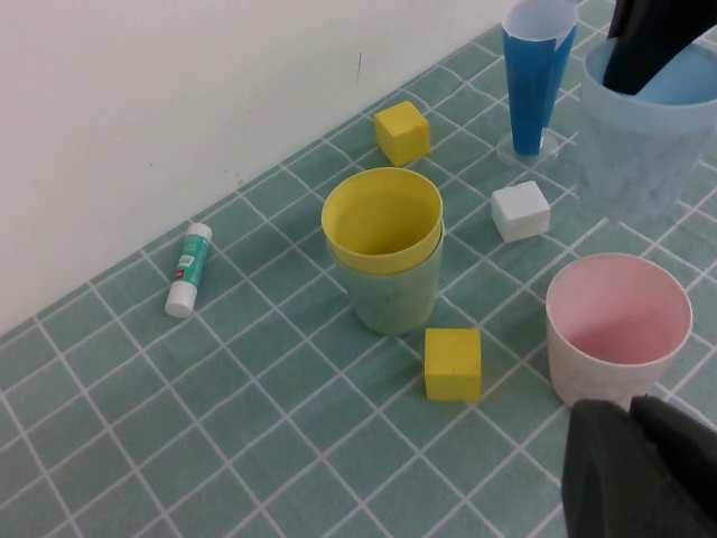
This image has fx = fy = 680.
If you sort the light blue cup located at [394, 303] and the pale pink cup located at [618, 311] by negative x ascending, which is at index 0, the light blue cup located at [394, 303] or the pale pink cup located at [618, 311]?
A) the light blue cup
B) the pale pink cup
B
If the hand sits mid-frame, which side of it, right or left, has more room to spare because of the pale pink cup located at [618, 311]?
A) right
B) left
B
